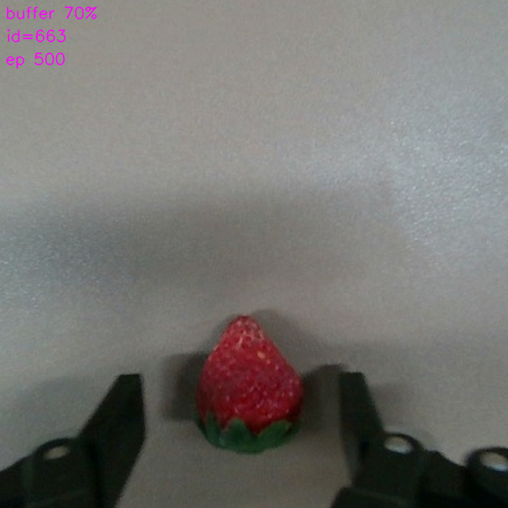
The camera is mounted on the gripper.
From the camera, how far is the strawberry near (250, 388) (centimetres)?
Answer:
14.4 cm
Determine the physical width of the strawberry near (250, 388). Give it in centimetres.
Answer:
3.2 cm
